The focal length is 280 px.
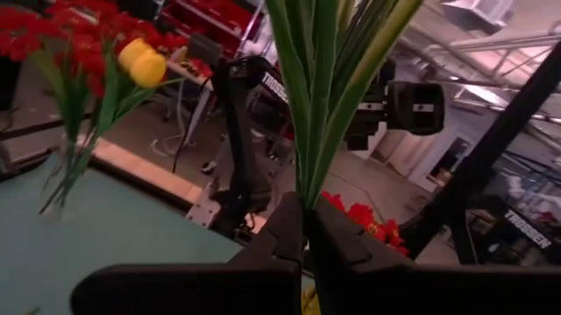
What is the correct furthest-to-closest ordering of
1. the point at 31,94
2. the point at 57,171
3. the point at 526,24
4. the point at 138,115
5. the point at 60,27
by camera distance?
the point at 526,24 > the point at 138,115 > the point at 31,94 > the point at 57,171 > the point at 60,27

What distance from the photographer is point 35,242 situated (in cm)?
39.7

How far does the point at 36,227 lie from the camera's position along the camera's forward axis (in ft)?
1.37

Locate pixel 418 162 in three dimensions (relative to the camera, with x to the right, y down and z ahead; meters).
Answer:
(2.185, 0.034, 4.539)

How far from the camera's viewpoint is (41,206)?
0.45m

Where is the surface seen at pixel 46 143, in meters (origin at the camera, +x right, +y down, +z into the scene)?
(-1.631, -0.118, 1.937)

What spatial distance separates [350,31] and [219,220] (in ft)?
1.82

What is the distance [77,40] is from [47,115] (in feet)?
8.20

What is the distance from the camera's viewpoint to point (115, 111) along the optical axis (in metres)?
0.38

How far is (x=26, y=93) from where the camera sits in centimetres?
235.2

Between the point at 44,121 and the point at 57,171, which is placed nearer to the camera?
the point at 57,171

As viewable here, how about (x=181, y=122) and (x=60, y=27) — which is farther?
(x=181, y=122)

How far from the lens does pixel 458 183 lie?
0.54m

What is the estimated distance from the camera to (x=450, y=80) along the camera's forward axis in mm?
4326

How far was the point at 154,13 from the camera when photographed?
3.50 metres

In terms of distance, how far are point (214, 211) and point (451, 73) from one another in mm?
4794

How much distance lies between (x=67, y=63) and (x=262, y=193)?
0.37m
